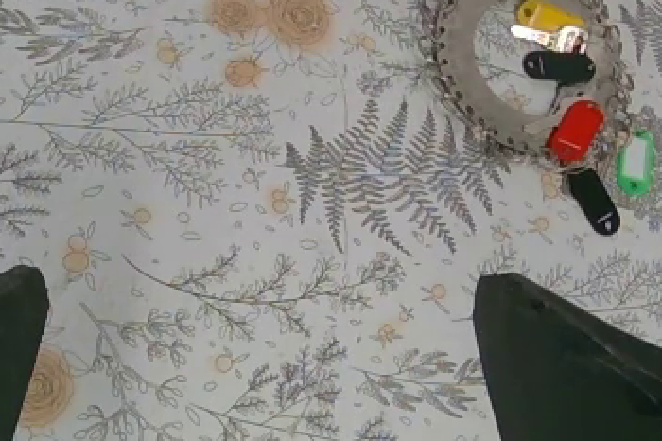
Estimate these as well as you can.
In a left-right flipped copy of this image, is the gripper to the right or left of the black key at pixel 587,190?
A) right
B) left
A

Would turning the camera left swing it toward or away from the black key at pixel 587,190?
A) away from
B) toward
A

